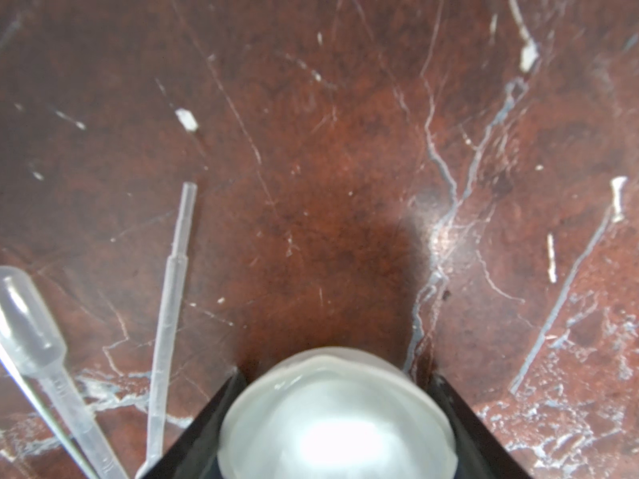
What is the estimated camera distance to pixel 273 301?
0.281 feet

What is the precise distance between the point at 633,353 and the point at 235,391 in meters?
0.134

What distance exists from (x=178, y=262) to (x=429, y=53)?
0.084 meters

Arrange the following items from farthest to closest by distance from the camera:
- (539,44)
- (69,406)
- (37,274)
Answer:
(69,406) → (37,274) → (539,44)

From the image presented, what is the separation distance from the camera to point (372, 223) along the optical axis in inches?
2.93

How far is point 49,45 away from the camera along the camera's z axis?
65mm

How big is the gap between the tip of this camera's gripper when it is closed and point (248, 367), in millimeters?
32

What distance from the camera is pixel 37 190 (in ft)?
0.254

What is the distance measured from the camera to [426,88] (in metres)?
0.062

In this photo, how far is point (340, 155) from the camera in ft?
0.225

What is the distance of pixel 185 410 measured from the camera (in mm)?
105

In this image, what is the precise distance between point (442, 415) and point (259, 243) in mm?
67

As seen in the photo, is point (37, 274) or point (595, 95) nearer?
point (595, 95)

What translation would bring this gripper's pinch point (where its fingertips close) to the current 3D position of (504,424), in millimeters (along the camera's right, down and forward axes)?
(66, 17, 5)

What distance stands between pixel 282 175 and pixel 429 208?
41 millimetres

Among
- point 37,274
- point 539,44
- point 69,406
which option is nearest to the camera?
point 539,44

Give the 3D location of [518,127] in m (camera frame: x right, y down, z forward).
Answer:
(0.049, -0.026, 0.063)

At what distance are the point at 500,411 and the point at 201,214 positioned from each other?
12.3 cm

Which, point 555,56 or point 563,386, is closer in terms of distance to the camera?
point 555,56

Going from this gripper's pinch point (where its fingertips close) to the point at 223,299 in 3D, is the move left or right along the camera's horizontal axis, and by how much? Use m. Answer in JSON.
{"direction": "left", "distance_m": 0.035}

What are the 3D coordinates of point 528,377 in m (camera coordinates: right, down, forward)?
(0.074, 0.046, 0.090)

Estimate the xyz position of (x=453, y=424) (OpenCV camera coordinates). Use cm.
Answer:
(3.6, 4.7, 7.1)

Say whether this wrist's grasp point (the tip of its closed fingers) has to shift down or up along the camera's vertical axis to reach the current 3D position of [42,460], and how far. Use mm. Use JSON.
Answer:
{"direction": "down", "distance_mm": 36}

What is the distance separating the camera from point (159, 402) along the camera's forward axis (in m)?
0.104

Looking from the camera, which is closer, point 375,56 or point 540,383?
point 375,56

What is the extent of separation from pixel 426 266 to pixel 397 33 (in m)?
0.056

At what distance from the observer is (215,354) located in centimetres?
9.4
